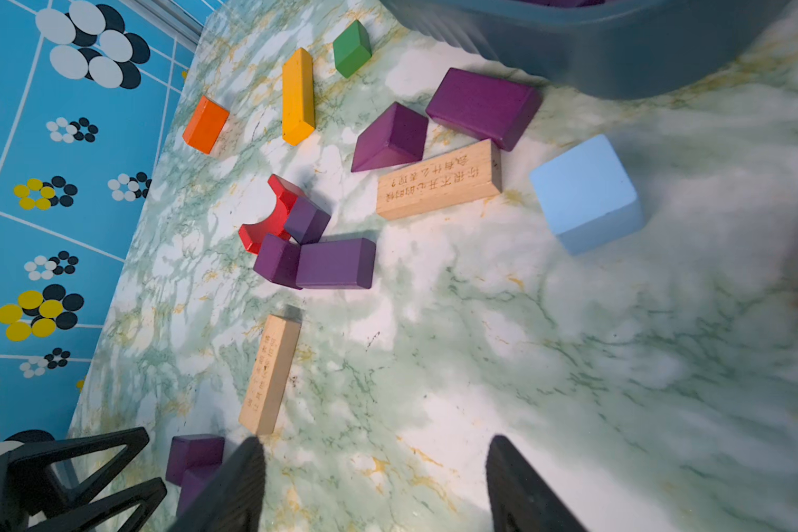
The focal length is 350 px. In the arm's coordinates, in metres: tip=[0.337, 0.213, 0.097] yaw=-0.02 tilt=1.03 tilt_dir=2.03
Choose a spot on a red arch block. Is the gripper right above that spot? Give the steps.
Red arch block: at (287, 191)
Going straight down, the gripper lands at: (486, 440)
Offset right in the image ≈ -0.124 m
Offset up in the image ≈ 0.157 m
Image right, in the arm's axes = (cos(yaw), sin(yaw)) = (cos(-0.02), sin(-0.02)) = (1.000, -0.020)
Image up, in the arm's axes = (-sin(yaw), cos(yaw)) = (0.020, 1.000)
Move = offset right · image right + offset up · image up = -0.124 · (1.000, -0.020) + 0.157 · (0.020, 1.000) = (-0.121, 0.159) m
Goal = tip + move = (0.337, 0.213) + (-0.121, 0.159) = (0.216, 0.372) m
Length of the move = √((-0.121)² + 0.159²) = 0.200 m
Lined up (within 0.02 m)? 0.200 ≥ 0.02, so no
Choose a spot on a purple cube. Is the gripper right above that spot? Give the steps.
Purple cube: at (481, 106)
Going straight down, the gripper lands at: (486, 440)
Offset right in the image ≈ 0.024 m
Offset up in the image ≈ 0.154 m
Image right, in the arm's axes = (cos(yaw), sin(yaw)) = (cos(-0.02), sin(-0.02)) = (1.000, -0.020)
Image up, in the arm's axes = (-sin(yaw), cos(yaw)) = (0.020, 1.000)
Move = offset right · image right + offset up · image up = 0.024 · (1.000, -0.020) + 0.154 · (0.020, 1.000) = (0.027, 0.154) m
Goal = tip + move = (0.337, 0.213) + (0.027, 0.154) = (0.364, 0.367) m
Length of the move = √(0.027² + 0.154²) = 0.156 m
Lined up (within 0.02 m)? 0.156 ≥ 0.02, so no
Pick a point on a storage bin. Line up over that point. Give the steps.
Storage bin: at (636, 46)
Going straight down, the gripper lands at: (486, 440)
Offset right in the image ≈ 0.085 m
Offset up in the image ≈ 0.118 m
Image right, in the arm's axes = (cos(yaw), sin(yaw)) = (cos(-0.02), sin(-0.02)) = (1.000, -0.020)
Image up, in the arm's axes = (-sin(yaw), cos(yaw)) = (0.020, 1.000)
Move = offset right · image right + offset up · image up = 0.085 · (1.000, -0.020) + 0.118 · (0.020, 1.000) = (0.087, 0.116) m
Goal = tip + move = (0.337, 0.213) + (0.087, 0.116) = (0.424, 0.329) m
Length of the move = √(0.087² + 0.116²) = 0.145 m
Lined up already (within 0.02 m)? 0.145 ≥ 0.02, so no
